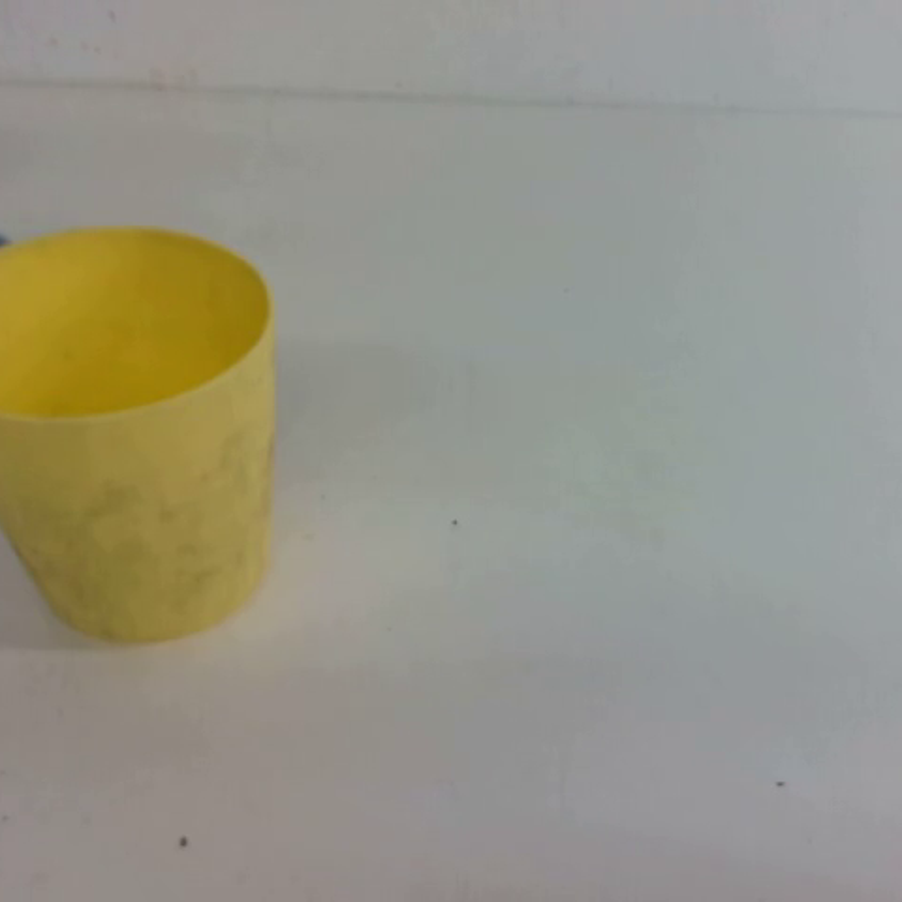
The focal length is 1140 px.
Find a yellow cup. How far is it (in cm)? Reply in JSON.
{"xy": [126, 429], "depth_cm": 23.6}
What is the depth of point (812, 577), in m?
0.33
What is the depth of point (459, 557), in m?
0.33
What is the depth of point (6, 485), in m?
0.25
